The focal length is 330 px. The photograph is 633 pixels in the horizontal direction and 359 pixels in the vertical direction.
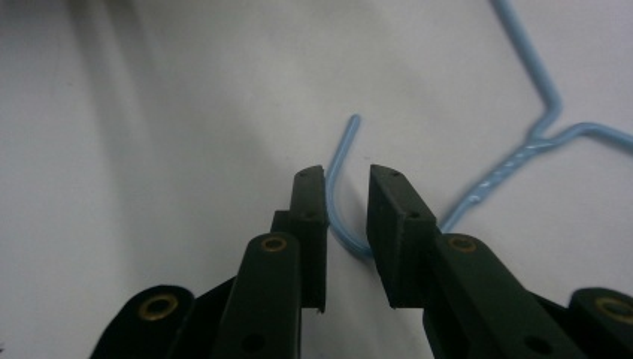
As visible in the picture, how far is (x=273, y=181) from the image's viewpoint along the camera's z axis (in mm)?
134

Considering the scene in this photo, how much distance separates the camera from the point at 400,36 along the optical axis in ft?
0.49

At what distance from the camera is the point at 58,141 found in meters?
0.15

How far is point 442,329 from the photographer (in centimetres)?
6.5

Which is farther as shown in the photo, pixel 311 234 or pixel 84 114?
pixel 84 114

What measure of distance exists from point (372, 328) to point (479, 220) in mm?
55

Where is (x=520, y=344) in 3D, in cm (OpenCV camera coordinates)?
(2.9, 2.4, 4.6)

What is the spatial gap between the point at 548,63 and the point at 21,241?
238 millimetres

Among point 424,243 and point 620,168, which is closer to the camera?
point 424,243

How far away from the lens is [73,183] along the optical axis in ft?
0.47

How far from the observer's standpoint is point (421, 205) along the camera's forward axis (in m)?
0.08

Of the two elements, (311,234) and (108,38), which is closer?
(311,234)

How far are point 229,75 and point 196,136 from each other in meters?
0.03

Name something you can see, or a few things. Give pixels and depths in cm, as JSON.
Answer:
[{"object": "hook", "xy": [342, 153], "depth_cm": 13.4}]

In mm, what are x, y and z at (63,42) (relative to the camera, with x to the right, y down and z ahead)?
(-134, -72, 171)

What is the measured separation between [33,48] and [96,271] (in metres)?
0.13

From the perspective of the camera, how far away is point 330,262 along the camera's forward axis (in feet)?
0.40

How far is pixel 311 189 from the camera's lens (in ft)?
0.28
